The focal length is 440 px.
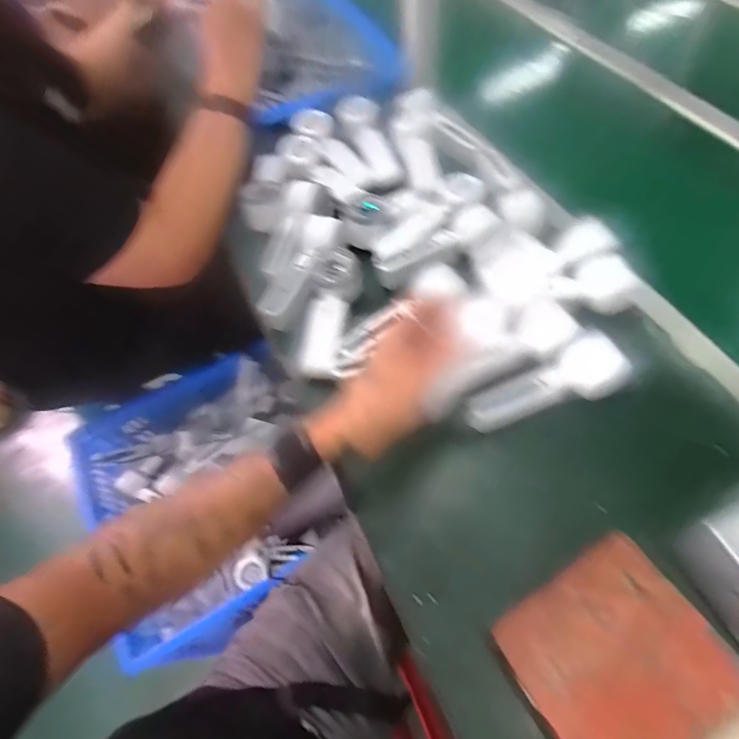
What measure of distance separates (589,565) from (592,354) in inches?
8.09

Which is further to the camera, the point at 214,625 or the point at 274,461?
the point at 214,625

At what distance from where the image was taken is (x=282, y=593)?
21.82 inches

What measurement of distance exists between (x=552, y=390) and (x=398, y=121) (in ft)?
1.529

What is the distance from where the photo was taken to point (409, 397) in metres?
0.375

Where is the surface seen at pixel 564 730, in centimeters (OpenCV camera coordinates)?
(13.8, 25.6, 31.4)

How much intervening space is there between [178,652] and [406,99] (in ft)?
2.997

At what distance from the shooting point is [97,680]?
2.046 ft

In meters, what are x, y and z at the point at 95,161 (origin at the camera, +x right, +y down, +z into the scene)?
(-0.341, -0.259, 0.551)

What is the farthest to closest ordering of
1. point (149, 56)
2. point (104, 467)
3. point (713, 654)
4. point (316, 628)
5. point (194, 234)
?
point (104, 467) > point (149, 56) > point (194, 234) > point (316, 628) > point (713, 654)

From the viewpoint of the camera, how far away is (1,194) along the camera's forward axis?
438mm

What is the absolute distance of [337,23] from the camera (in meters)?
0.806

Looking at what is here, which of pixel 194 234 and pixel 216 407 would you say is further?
pixel 216 407

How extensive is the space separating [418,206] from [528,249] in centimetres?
16.2

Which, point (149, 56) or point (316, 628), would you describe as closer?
point (316, 628)

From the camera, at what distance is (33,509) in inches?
45.66

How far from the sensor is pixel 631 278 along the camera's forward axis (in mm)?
495

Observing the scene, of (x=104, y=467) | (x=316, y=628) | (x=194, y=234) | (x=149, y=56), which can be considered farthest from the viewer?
(x=104, y=467)

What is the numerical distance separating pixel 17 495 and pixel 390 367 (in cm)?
122.4

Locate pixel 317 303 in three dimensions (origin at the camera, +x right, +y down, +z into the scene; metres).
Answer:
(-0.061, -0.077, 0.522)

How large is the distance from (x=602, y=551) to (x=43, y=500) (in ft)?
4.401

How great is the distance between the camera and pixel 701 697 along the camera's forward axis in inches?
12.51

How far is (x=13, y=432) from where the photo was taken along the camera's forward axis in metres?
1.199
